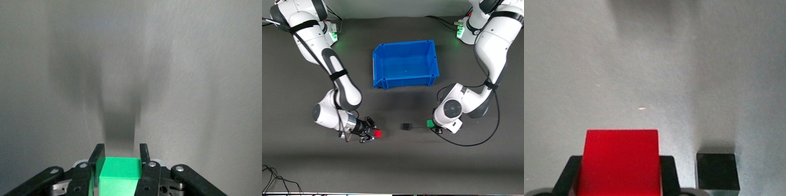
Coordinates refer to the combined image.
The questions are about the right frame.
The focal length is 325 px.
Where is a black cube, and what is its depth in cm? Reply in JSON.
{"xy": [717, 171], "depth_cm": 28.5}
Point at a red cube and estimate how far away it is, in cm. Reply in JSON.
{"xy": [619, 179], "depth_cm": 14.2}
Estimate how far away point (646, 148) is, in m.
0.152
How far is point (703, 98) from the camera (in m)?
0.242
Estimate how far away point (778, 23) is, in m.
0.190
